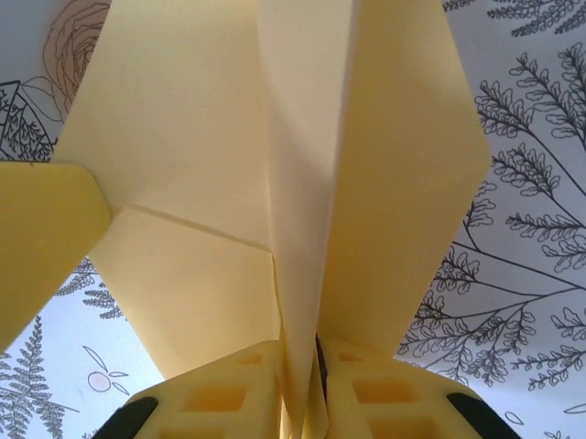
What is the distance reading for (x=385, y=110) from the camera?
8.7 centimetres

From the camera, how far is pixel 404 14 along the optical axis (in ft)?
0.275

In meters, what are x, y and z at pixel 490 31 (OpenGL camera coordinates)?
(0.047, 0.045, -0.085)

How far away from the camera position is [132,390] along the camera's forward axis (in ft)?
0.400

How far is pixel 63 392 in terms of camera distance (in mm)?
127

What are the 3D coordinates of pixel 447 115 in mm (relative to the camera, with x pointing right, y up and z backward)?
(37, 25, -87)

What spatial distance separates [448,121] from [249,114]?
0.049 metres

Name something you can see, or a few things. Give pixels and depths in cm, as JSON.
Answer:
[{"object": "yellow slab", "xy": [37, 238], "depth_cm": 6.4}, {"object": "paper plane", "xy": [202, 137], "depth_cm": 9.0}]

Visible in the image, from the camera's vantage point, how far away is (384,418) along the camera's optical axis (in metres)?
0.058

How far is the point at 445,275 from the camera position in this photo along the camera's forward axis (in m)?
0.098

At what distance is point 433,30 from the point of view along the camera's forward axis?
8.5 centimetres

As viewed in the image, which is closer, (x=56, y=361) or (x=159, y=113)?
(x=159, y=113)

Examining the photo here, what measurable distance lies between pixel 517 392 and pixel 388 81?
0.093m

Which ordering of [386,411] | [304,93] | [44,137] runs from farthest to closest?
1. [44,137]
2. [304,93]
3. [386,411]

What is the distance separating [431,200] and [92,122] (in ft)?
0.286

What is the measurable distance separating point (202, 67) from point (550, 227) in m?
0.097

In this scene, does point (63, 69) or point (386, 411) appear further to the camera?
point (63, 69)

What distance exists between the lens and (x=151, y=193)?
92 millimetres
